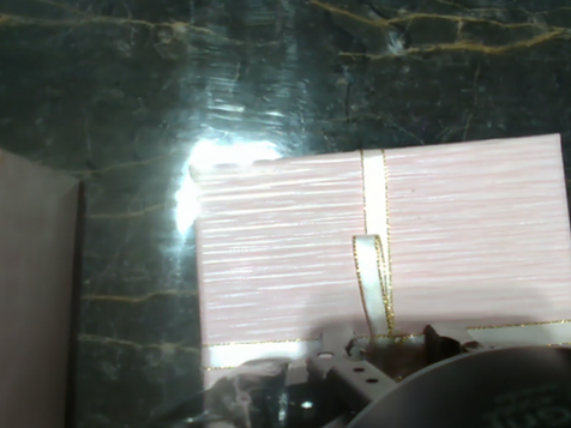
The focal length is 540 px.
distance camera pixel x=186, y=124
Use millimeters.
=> 253 millimeters or so.
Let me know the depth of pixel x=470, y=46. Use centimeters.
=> The depth is 25.4 centimeters.
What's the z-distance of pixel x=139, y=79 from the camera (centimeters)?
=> About 25.5 centimeters.
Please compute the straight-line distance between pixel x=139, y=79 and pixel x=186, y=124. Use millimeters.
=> ~30 millimeters
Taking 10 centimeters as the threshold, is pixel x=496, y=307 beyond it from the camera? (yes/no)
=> Yes
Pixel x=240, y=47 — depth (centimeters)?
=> About 25.5 centimeters.
